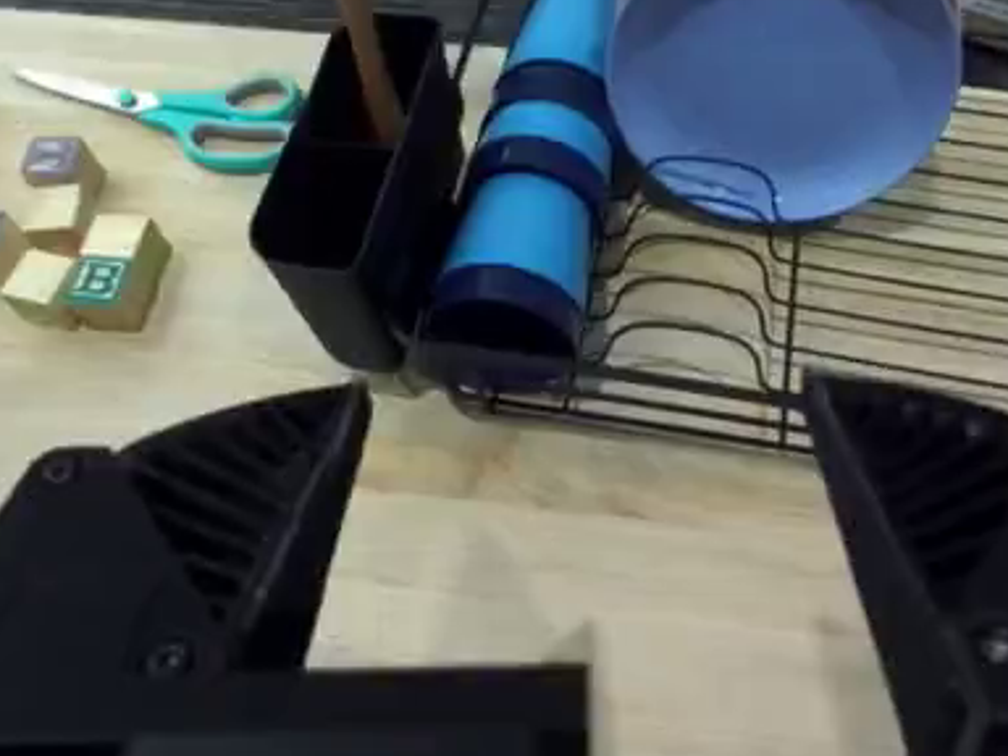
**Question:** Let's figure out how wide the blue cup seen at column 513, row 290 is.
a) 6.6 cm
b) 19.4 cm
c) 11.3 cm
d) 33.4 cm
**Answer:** a)

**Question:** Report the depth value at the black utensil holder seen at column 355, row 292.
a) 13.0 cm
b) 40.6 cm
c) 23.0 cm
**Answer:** b)

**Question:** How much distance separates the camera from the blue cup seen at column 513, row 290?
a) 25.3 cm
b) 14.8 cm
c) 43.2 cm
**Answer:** c)

